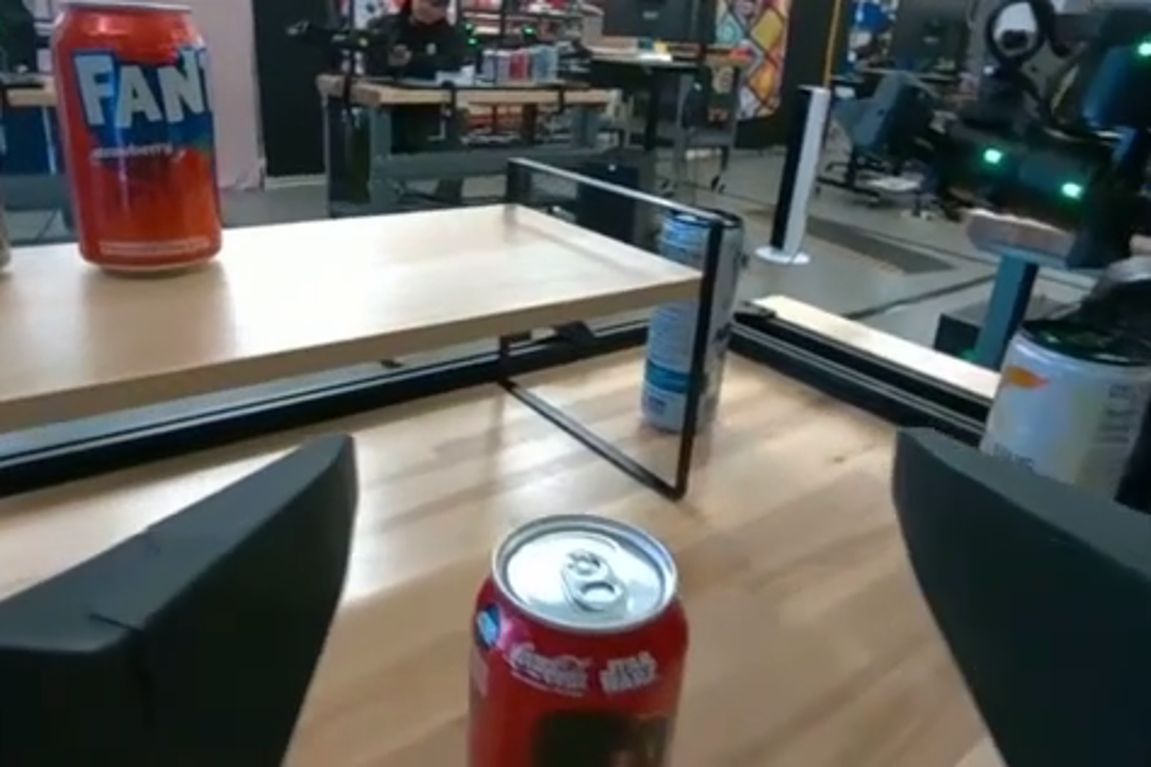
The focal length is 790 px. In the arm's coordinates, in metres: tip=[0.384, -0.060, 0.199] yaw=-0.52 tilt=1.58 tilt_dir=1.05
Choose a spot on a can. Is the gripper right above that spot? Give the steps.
Can: at (579, 646)
Going straight down, the gripper lands: below the picture
Offset right in the picture ≈ 0.008 m
Offset up in the picture ≈ 0.071 m
Picture right, in the arm's axes = (cos(yaw), sin(yaw)) = (cos(-0.52), sin(-0.52)) = (0.868, -0.497)
Picture up, in the arm's axes = (-sin(yaw), cos(yaw)) = (0.497, 0.868)
Move = offset right × picture right + offset up × picture up = 0.008 × (0.868, -0.497) + 0.071 × (0.497, 0.868) = (0.042, 0.058) m
Target = tip + move = (0.384, -0.060) + (0.042, 0.058) = (0.426, -0.002) m
Length of the move = √(0.042² + 0.058²) = 0.072 m
Lined up (within 0.02 m)? 0.072 ≥ 0.02, so no
